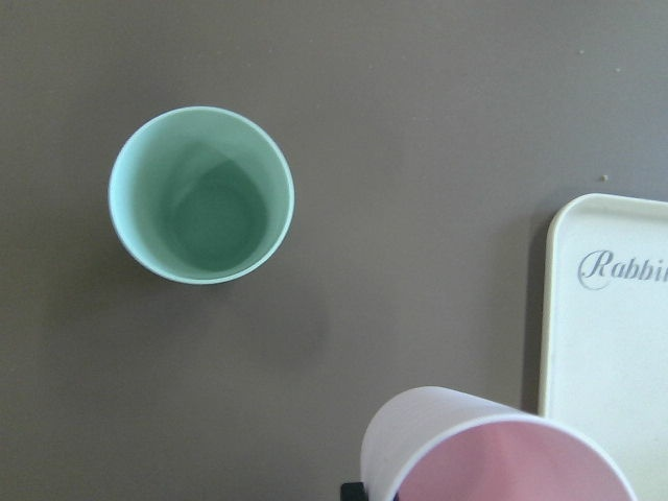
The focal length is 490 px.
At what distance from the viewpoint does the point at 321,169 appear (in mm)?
303

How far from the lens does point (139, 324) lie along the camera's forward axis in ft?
0.907

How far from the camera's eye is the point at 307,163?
30.2cm

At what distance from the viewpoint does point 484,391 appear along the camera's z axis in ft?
1.019

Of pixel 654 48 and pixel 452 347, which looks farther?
pixel 654 48

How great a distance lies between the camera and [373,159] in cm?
30.9

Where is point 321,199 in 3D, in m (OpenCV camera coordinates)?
(-0.008, -0.033, 0.301)

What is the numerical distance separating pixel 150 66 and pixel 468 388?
0.911ft

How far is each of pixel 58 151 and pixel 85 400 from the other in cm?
14.1

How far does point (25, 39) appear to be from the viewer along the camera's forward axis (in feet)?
0.910

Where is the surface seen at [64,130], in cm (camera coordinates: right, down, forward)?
(-15.5, -7.0, 27.7)

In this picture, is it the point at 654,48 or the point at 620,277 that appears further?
the point at 654,48

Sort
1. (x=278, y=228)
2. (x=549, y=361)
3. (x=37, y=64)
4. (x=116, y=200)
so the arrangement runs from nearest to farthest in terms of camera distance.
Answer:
(x=116, y=200) → (x=278, y=228) → (x=37, y=64) → (x=549, y=361)

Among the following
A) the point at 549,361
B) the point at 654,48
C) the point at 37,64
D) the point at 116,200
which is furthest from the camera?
the point at 654,48

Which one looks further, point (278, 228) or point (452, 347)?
point (452, 347)

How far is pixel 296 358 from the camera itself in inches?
11.44

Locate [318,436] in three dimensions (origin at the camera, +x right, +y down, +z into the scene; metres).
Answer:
(-0.009, 0.109, 0.289)

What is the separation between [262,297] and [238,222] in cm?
4.7

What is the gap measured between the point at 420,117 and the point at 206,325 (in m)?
0.188

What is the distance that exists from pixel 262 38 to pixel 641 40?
10.86 inches

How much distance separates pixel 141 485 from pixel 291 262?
15.0 centimetres

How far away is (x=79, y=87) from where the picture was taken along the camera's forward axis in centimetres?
28.1

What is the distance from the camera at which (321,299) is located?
0.296 metres
